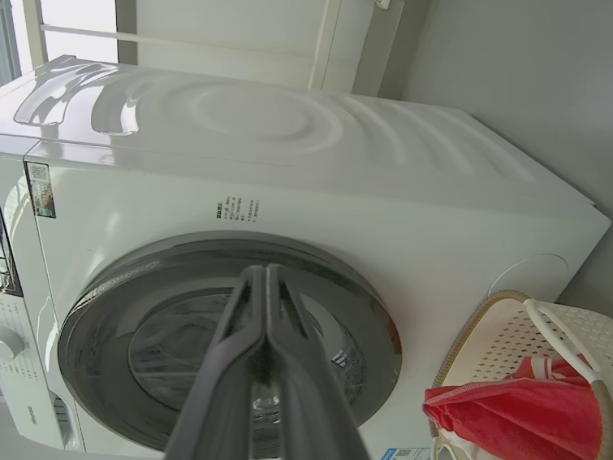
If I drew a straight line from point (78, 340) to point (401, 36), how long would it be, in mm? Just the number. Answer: 1053
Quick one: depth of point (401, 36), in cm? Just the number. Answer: 109
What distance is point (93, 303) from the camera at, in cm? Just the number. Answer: 43
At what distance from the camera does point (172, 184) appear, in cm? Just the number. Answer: 41
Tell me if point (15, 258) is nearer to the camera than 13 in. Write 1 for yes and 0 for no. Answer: 0
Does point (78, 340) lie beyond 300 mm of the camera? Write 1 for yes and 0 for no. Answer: 1
